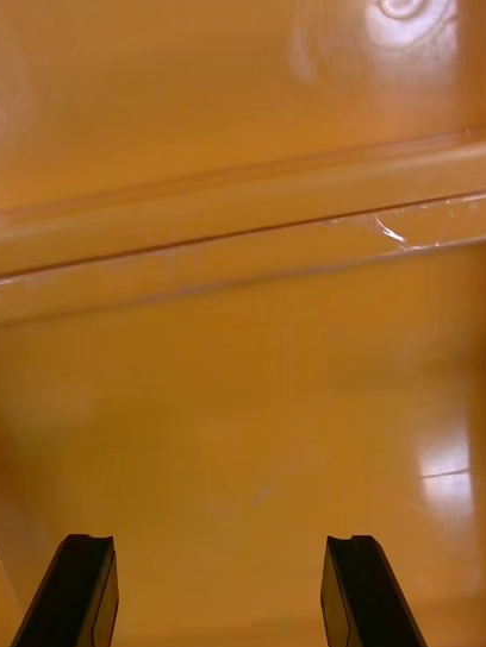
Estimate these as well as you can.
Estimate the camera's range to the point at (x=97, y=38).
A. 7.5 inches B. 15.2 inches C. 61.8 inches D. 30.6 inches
A. 7.5 inches

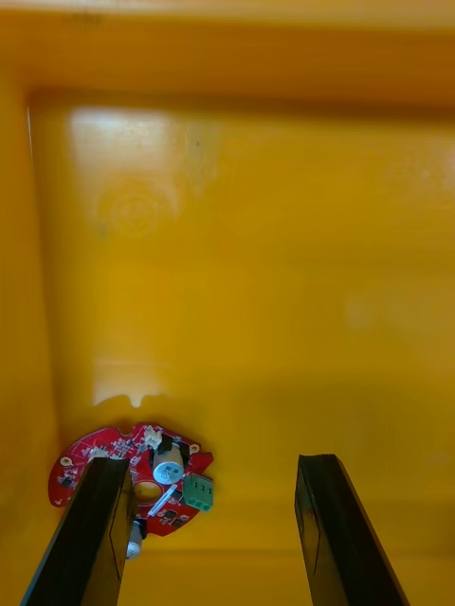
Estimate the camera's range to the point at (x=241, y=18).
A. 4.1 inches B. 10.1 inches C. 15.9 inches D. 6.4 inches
A. 4.1 inches

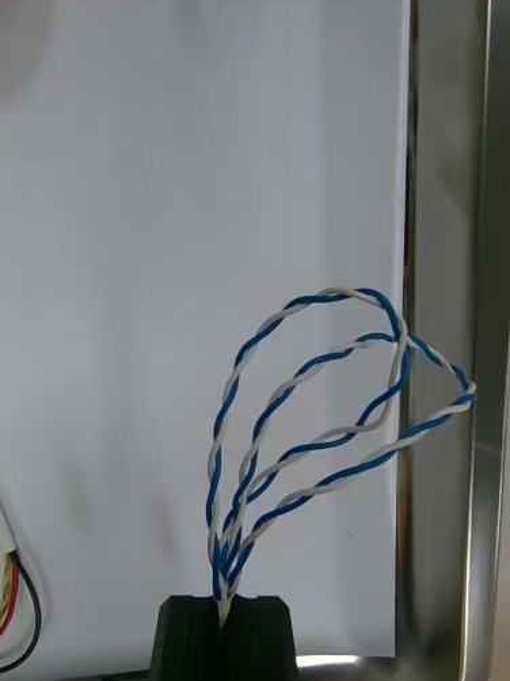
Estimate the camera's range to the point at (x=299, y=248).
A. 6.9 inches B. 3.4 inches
A. 6.9 inches

